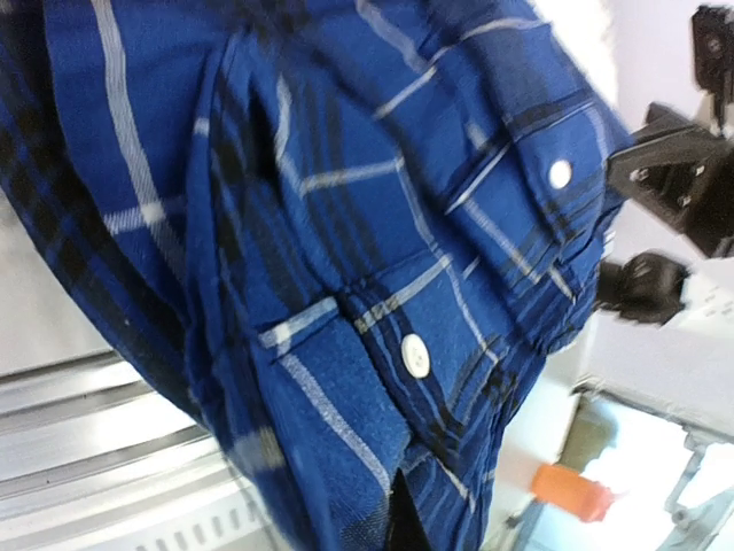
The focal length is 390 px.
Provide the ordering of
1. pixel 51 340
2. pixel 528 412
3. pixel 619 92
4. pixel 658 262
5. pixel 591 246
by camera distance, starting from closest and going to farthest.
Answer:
pixel 51 340 < pixel 591 246 < pixel 658 262 < pixel 528 412 < pixel 619 92

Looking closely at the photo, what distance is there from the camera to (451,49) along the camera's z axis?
5.69 inches

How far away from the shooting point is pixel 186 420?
14.6cm

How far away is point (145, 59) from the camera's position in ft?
0.29

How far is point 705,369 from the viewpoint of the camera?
19.08 inches

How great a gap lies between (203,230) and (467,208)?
105 mm

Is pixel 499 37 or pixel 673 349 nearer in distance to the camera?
pixel 499 37

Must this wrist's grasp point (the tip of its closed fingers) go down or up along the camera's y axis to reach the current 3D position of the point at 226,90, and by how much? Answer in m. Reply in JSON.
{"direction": "up", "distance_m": 0.110}

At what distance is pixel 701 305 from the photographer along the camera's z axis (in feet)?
1.14

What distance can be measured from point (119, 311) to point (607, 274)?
0.50 metres

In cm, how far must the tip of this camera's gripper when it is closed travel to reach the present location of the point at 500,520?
61.5

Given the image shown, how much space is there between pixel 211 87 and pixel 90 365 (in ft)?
0.34

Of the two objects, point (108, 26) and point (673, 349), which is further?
point (673, 349)

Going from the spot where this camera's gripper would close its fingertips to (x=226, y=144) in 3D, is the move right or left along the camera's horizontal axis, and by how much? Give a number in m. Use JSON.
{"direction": "left", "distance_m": 0.042}

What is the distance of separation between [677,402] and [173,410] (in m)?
0.76

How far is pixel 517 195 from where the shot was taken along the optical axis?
0.16m

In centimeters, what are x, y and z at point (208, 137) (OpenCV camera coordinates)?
(-4.6, -4.1, 9.6)

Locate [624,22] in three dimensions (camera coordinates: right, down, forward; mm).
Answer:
(446, -464, 481)

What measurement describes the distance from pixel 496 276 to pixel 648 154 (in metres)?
0.11

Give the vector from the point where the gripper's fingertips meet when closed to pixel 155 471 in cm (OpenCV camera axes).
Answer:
(-9.7, 2.9, 4.5)

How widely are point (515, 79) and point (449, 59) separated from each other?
1.26 inches

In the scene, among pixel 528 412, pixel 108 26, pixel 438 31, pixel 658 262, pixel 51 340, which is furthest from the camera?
pixel 528 412

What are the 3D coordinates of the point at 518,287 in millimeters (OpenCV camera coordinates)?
(68, 2, 173)

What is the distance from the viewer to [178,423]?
14.3cm

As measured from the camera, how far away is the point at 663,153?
0.534 feet

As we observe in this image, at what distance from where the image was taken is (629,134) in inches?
6.73

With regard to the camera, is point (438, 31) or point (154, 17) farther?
point (438, 31)
